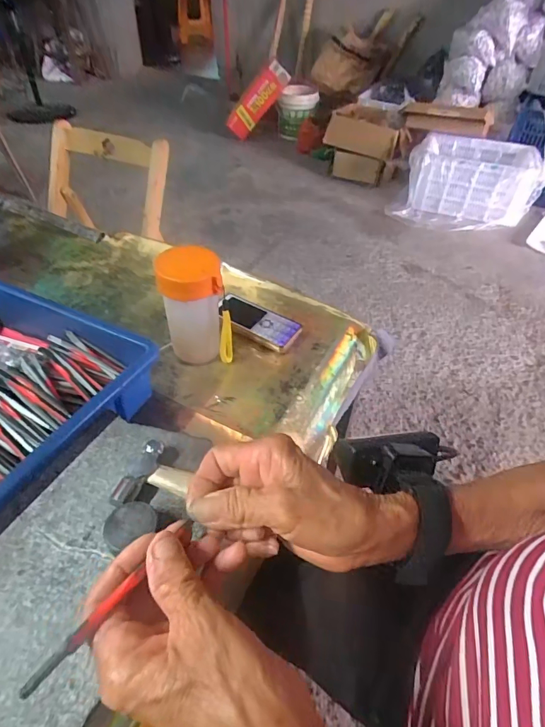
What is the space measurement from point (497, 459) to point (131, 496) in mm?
1035

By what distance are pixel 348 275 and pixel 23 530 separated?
4.924 ft

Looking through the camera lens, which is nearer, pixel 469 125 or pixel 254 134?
pixel 469 125

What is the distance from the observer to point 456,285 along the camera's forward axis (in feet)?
5.396

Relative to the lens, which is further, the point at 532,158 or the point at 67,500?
the point at 532,158

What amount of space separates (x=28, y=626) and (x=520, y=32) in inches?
101.14

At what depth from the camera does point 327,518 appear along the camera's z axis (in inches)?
8.95

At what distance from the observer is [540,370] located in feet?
4.312

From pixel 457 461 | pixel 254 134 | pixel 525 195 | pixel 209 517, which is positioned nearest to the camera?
pixel 209 517

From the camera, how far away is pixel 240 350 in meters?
0.560

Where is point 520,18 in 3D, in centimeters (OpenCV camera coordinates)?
(106.3, -148.1, 184.3)

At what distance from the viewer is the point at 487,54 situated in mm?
1978

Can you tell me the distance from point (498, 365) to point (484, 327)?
185 mm

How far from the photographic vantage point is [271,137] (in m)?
2.583

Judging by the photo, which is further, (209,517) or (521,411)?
(521,411)

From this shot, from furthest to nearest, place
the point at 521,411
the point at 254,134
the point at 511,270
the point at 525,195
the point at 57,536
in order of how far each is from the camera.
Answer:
the point at 254,134 > the point at 525,195 > the point at 511,270 > the point at 521,411 > the point at 57,536

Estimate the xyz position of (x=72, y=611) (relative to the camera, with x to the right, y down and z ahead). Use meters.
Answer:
(-0.133, 0.165, 0.286)

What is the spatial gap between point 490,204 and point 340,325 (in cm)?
170.6

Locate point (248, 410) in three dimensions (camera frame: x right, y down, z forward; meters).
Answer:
(-0.027, 0.054, 0.492)

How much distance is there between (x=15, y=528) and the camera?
324mm

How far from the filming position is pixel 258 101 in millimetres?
2433

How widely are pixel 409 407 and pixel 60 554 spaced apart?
1.048 metres

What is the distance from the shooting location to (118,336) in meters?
0.464
